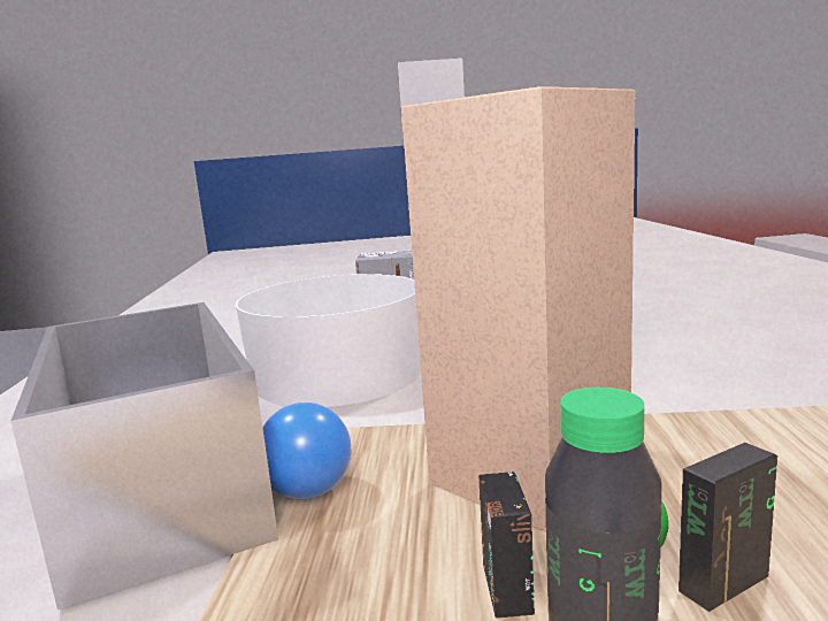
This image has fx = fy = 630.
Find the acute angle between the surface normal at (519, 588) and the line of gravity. 90°
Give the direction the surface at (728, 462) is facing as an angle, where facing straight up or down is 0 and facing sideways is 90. 0°
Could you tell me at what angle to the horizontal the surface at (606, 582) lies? 90°
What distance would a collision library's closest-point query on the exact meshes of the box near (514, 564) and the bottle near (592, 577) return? 0.006 metres
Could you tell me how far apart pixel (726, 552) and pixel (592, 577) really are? 0.072 metres
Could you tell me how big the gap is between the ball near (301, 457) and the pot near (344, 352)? 0.110 metres
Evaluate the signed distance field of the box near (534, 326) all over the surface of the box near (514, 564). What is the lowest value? 0.030 metres
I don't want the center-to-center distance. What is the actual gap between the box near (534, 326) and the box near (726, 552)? 0.067 metres
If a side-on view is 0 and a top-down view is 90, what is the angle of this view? 14°
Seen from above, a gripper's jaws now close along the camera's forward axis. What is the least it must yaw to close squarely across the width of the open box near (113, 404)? 65°
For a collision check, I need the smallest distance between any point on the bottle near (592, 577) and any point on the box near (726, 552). 0.022 metres
